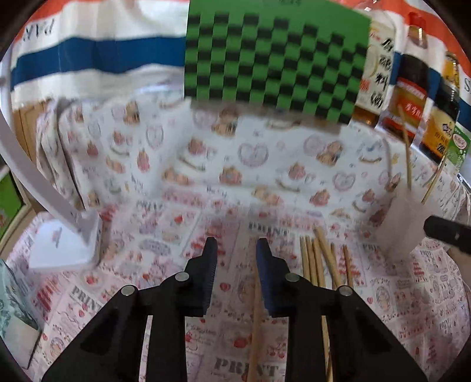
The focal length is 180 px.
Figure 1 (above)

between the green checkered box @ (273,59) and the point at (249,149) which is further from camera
The point at (249,149)
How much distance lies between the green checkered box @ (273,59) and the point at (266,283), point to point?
171 millimeters
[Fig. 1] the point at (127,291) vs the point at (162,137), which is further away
The point at (162,137)
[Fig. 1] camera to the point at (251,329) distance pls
129 millimeters
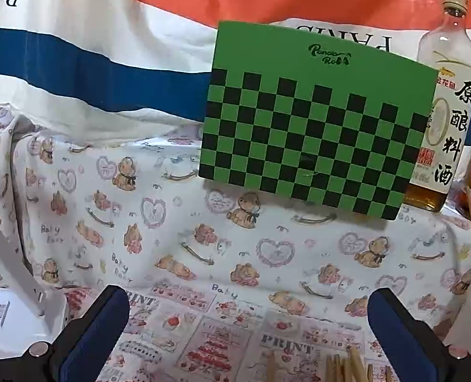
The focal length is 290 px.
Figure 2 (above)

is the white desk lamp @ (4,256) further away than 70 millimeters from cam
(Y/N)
Y
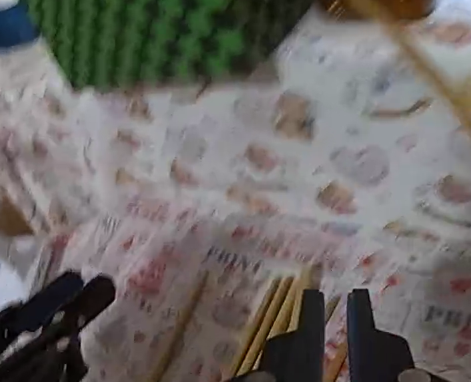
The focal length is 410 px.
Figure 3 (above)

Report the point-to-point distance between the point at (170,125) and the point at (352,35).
155 millimeters
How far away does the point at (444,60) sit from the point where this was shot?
166 millimeters
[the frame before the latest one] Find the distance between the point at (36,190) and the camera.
315 millimeters
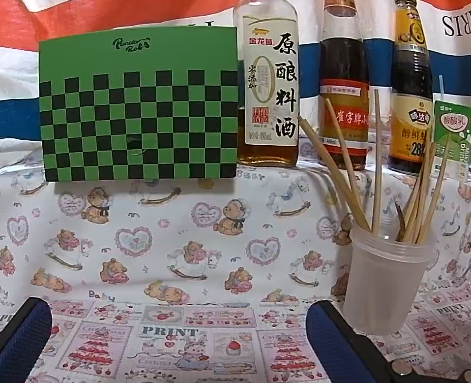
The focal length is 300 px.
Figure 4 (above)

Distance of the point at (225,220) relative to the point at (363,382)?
236 millimeters
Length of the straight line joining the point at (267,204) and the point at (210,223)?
59 millimeters
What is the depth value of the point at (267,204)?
300 millimeters
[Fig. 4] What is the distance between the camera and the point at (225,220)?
296 millimeters
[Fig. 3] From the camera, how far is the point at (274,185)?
301 millimeters
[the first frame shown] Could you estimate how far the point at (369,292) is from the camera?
153 millimeters
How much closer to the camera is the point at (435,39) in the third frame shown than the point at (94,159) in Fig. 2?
121 millimeters
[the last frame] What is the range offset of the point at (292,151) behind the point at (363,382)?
258 millimeters
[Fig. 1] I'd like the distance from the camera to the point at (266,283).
79 millimeters
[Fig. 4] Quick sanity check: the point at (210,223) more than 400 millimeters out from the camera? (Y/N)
N
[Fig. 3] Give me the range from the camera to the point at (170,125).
303 millimeters
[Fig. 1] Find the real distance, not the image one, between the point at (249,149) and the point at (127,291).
189 millimeters
